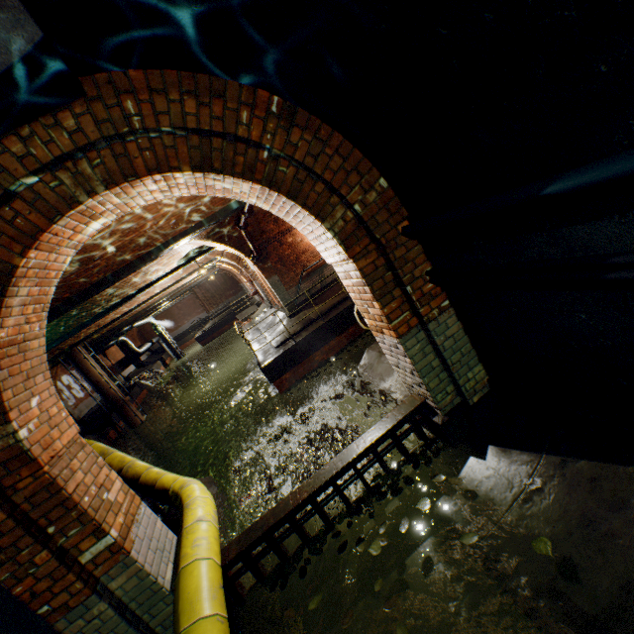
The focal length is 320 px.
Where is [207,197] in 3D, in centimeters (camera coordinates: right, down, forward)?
(-230, -250, 665)

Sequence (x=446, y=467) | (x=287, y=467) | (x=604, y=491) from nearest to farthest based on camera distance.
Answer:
(x=604, y=491) → (x=446, y=467) → (x=287, y=467)

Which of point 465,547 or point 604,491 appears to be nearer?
point 604,491

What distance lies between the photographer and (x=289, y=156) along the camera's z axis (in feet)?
8.93

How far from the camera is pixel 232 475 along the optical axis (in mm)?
5840

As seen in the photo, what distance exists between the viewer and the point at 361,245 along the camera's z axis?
3119mm

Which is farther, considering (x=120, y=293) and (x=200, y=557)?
(x=120, y=293)

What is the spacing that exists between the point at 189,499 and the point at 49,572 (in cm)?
160

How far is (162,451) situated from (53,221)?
20.4 meters

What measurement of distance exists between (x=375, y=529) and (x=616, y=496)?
2.23m

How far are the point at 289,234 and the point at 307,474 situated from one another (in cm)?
984

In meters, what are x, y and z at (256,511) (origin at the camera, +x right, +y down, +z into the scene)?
(-0.90, 2.87, 4.68)

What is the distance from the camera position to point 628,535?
7.13 ft

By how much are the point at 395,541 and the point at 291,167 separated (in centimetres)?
385

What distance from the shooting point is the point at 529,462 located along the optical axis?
9.62 ft

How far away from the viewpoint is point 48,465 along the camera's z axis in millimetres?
2633

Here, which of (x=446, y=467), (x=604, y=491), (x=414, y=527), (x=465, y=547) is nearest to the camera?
(x=604, y=491)

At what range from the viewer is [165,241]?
720cm

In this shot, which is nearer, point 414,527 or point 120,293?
point 414,527

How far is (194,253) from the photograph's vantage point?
1180 cm

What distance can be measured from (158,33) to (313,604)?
15.4 ft

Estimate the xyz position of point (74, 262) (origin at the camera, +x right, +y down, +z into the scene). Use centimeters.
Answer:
(-441, -100, 577)

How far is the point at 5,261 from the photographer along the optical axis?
7.72ft
